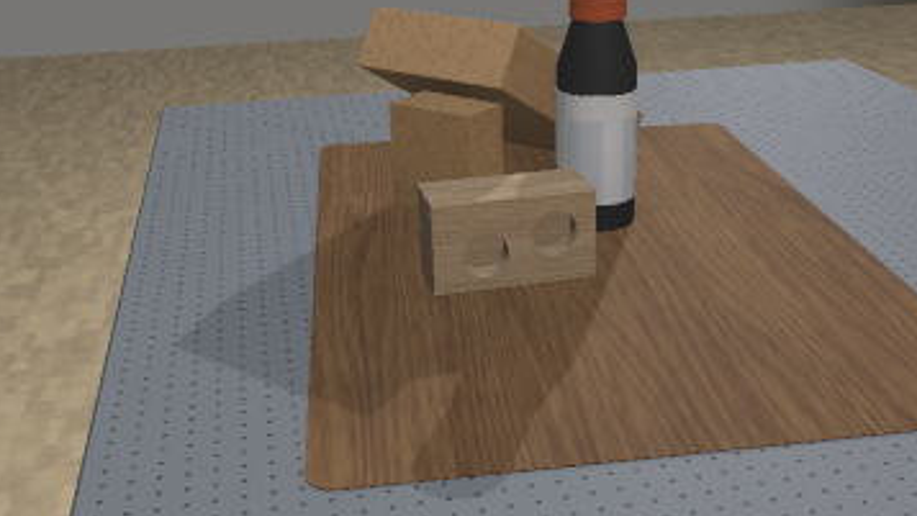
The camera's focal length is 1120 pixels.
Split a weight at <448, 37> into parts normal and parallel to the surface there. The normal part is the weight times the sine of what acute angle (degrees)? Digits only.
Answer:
30
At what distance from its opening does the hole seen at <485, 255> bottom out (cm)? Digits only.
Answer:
1
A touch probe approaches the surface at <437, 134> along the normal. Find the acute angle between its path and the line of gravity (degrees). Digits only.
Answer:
90
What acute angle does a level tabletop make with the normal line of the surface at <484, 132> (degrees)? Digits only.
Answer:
0
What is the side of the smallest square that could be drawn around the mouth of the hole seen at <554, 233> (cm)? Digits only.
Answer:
2
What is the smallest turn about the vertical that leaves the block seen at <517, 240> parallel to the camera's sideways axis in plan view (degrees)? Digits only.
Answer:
12
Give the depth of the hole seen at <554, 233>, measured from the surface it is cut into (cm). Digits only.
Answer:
1
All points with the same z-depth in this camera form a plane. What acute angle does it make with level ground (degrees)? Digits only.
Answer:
67
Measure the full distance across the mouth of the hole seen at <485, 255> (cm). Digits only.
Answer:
2
